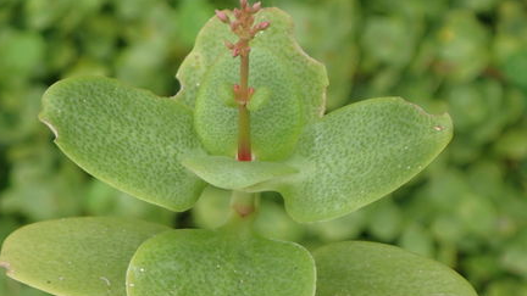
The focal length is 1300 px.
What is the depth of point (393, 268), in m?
0.21
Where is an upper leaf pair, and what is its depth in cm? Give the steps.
Location: (278, 129)
Edge pixels: (44, 118), (443, 144)
Size in pixels = sqrt((443 - 44)^2 + (144 - 118)^2) = 400 px
Physical size ≈ 6.4 cm
Distance = focal length * physical size / size in pixels = 1300 * 6.4 / 400 = 20.8 cm
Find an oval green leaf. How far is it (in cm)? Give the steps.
Location: (220, 290)
Edge pixels: (127, 285), (312, 295)
Size in pixels = sqrt((312 - 127)^2 + (295 - 285)^2) = 185 px
Physical size ≈ 2.8 cm
Distance = focal length * physical size / size in pixels = 1300 * 2.8 / 185 = 19.7 cm
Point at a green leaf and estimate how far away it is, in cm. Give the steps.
Location: (360, 156)
Edge pixels: (258, 188), (445, 115)
Size in pixels = sqrt((445 - 258)^2 + (188 - 115)^2) = 201 px
Physical size ≈ 3.2 cm
Distance = focal length * physical size / size in pixels = 1300 * 3.2 / 201 = 20.7 cm
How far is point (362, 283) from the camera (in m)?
0.21
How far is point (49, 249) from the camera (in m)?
0.21
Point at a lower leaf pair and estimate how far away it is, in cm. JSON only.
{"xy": [242, 283], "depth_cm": 20.1}
